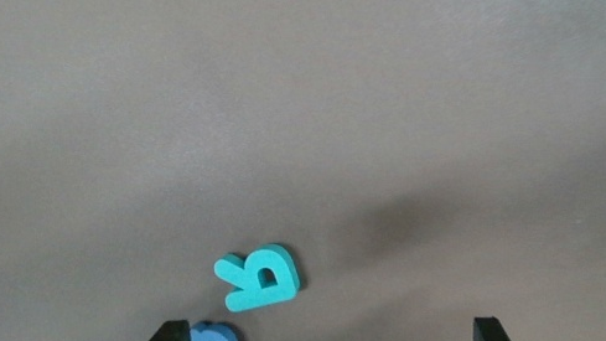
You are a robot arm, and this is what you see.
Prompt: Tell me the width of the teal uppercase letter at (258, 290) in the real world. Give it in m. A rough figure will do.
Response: 0.03

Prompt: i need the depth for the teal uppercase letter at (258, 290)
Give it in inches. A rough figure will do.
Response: 8

